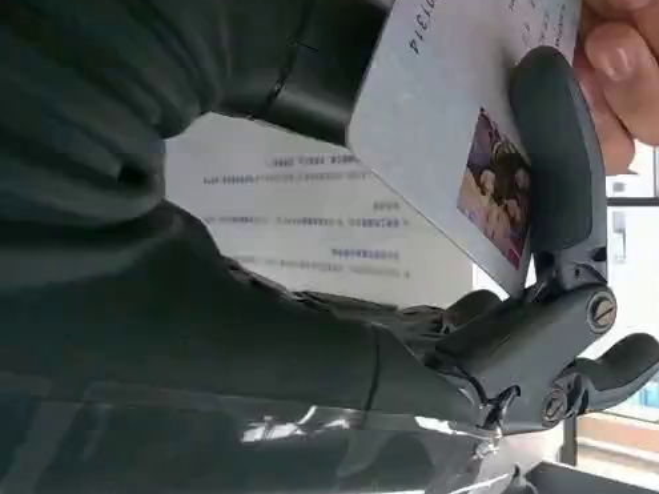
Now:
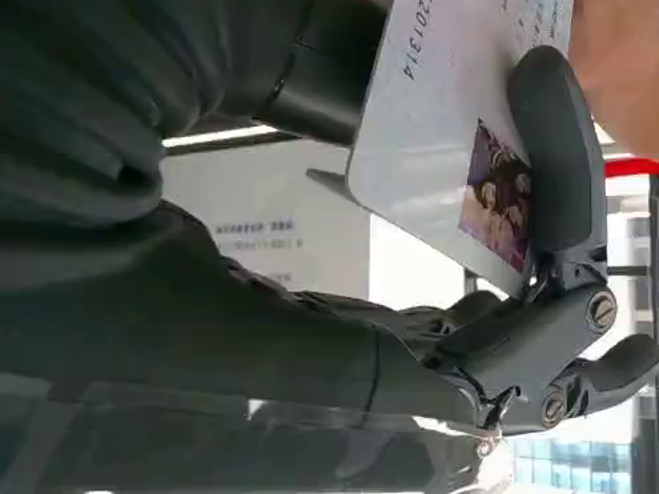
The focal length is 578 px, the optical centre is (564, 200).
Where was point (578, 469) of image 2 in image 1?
out of view
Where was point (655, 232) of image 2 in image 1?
out of view
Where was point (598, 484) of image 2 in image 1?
out of view
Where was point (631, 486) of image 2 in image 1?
out of view
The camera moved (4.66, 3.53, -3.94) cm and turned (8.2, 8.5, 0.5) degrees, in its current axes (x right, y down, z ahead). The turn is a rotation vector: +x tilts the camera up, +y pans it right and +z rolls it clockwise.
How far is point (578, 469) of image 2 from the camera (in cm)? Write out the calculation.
Match in image 1: out of view, so can't triangulate
Estimated depth ≈ 391.5 cm
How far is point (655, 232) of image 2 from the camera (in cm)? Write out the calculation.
Match in image 1: out of view, so can't triangulate
Estimated depth ≈ 359.5 cm
